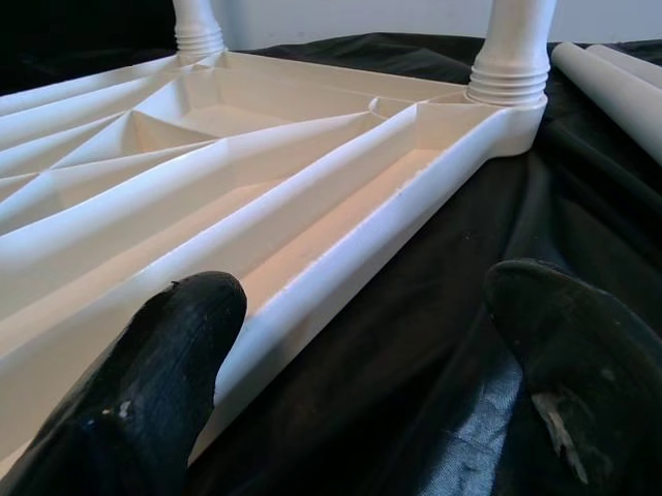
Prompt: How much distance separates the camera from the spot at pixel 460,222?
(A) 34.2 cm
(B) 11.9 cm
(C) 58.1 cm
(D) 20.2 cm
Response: D

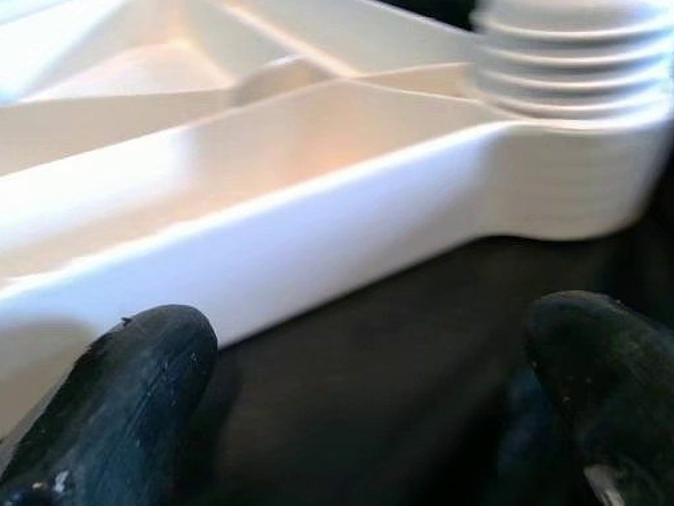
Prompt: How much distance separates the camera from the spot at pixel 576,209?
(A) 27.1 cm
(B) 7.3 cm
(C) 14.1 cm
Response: C

